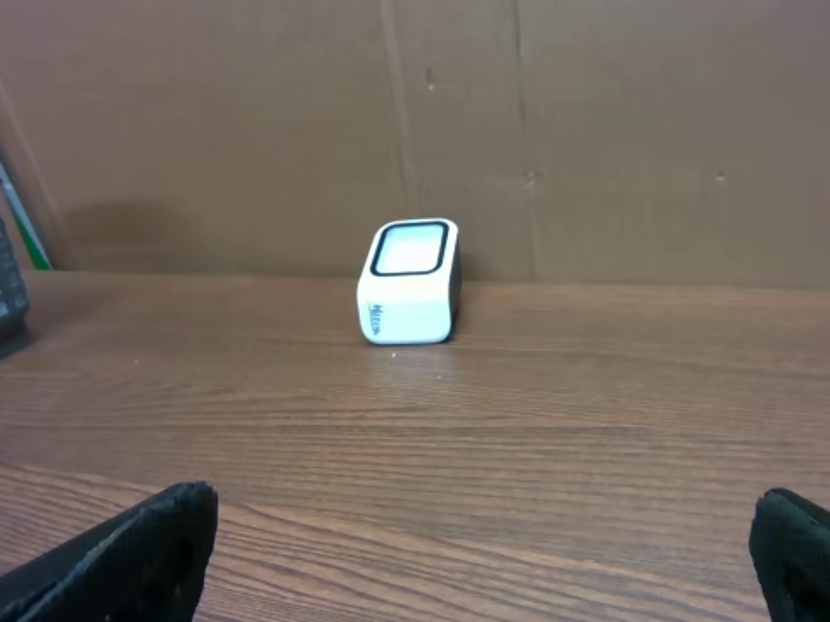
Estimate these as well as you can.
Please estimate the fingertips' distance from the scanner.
Close to 440mm.
